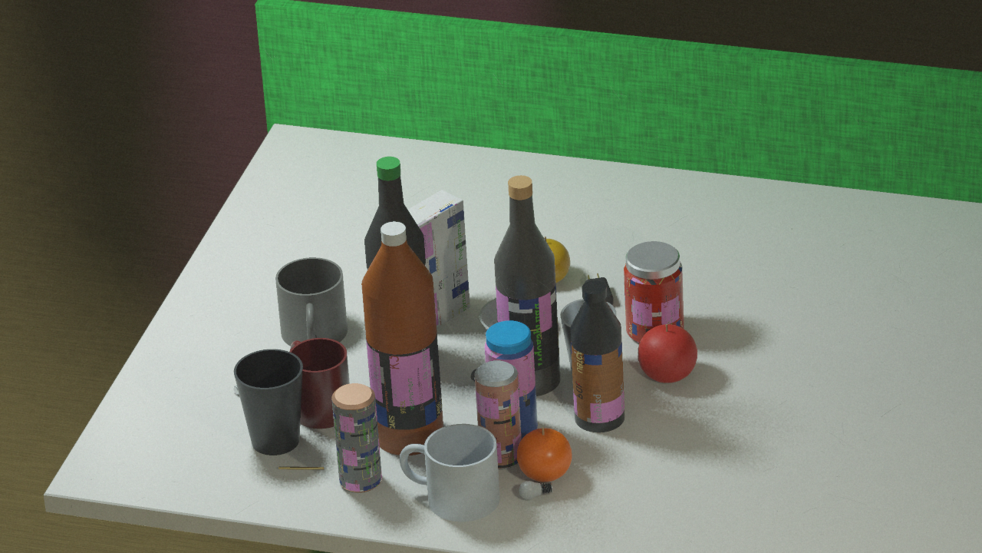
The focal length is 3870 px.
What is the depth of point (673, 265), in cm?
494.0
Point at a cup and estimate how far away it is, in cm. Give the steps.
Location: (271, 399)
Edge pixels: (268, 349), (268, 455)
Size in the image = 455 - 349 = 106 px
Actual size ≈ 13.3 cm
Depth = focal length * actual size / size in the image = 3870 * 13.3 / 106 = 485.6 cm
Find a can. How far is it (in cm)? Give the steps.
Location: (499, 408)
Edge pixels: (495, 361), (502, 468)
Size in the image = sqrt((502 - 495)^2 + (468 - 361)^2) = 107 px
Actual size ≈ 13.9 cm
Depth = focal length * actual size / size in the image = 3870 * 13.9 / 107 = 502.7 cm
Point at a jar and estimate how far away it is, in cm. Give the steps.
Location: (652, 288)
Edge pixels: (652, 241), (654, 326)
Size in the image = sqrt((654 - 652)^2 + (326 - 241)^2) = 85 px
Actual size ≈ 11.0 cm
Depth = focal length * actual size / size in the image = 3870 * 11.0 / 85 = 500.8 cm
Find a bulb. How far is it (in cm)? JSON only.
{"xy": [534, 489], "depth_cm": 473.0}
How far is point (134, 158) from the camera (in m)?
6.777
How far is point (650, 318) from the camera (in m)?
4.968
